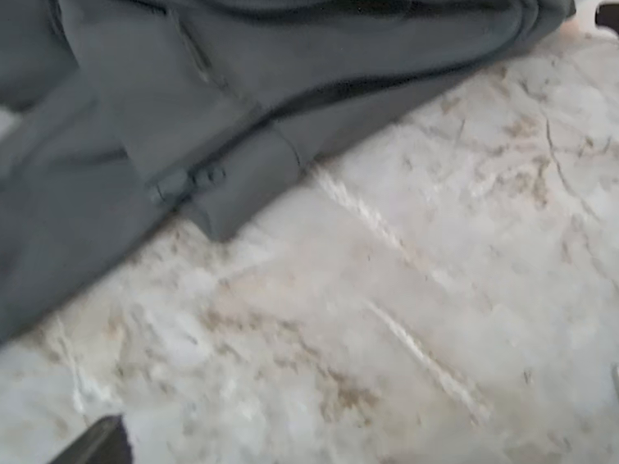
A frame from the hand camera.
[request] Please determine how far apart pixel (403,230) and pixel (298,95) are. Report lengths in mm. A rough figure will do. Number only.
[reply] 96
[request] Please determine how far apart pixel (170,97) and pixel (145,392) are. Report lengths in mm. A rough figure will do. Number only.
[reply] 148
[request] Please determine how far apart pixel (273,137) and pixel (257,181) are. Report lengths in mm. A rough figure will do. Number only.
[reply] 26
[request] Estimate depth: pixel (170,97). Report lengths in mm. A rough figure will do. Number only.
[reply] 319
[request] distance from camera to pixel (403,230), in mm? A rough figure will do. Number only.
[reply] 292
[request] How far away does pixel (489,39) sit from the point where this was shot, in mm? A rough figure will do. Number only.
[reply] 365
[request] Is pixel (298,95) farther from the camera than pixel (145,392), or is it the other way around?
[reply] pixel (298,95)
